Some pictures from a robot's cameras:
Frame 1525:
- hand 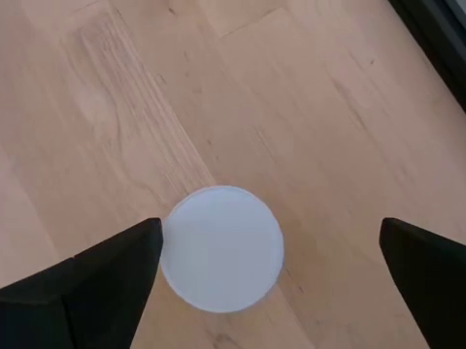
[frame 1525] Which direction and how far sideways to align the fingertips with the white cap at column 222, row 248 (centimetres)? left 1.7 centimeters
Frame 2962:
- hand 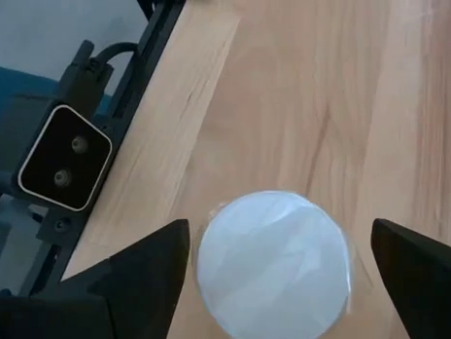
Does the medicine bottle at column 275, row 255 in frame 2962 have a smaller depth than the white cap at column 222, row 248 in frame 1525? yes
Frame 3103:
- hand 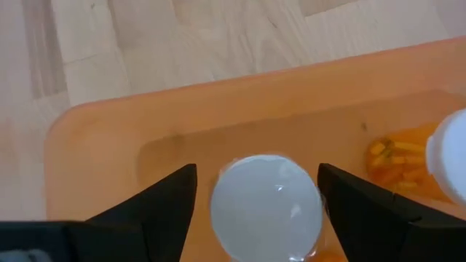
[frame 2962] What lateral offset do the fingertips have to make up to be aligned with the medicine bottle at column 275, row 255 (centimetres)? left 0.3 centimeters
